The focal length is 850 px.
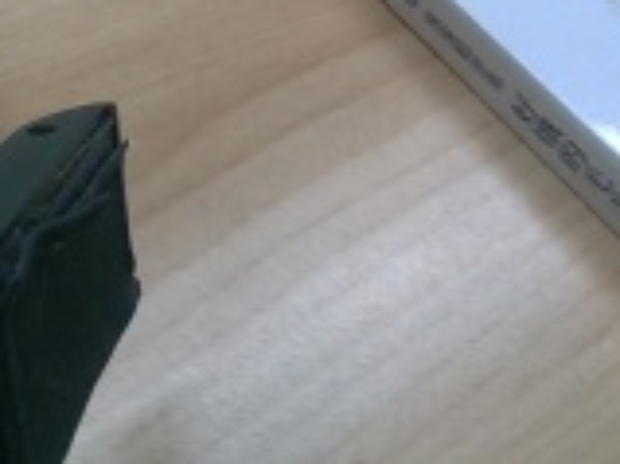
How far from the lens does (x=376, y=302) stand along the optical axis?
0.148m

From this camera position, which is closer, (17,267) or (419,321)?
(17,267)

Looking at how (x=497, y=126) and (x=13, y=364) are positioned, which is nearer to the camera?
(x=13, y=364)

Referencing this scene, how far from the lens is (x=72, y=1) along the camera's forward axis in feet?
0.577

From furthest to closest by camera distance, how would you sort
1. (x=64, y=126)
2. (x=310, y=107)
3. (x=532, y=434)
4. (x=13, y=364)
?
(x=310, y=107), (x=532, y=434), (x=64, y=126), (x=13, y=364)

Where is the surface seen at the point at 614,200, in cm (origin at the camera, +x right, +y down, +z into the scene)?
(5.7, -0.6, 15.5)

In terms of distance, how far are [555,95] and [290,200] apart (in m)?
0.053

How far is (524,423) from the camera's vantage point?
14.0 centimetres

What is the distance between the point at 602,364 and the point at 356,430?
45mm

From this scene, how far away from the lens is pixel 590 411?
0.466ft

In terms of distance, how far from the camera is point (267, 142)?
0.535ft

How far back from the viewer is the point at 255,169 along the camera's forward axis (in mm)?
160

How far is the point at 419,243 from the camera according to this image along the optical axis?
15.5 cm

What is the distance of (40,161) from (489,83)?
10.4 centimetres

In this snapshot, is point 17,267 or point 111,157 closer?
point 17,267

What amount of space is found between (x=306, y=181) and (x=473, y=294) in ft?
0.122

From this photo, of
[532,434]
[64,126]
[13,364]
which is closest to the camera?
[13,364]

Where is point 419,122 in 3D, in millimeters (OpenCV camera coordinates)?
(22, -22, 168)

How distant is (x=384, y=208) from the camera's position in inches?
6.22

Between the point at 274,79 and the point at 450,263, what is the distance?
0.170 feet

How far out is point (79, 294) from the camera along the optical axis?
0.293 feet

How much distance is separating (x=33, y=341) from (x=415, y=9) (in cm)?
12.1

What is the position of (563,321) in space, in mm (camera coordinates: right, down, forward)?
(45, 16, 149)
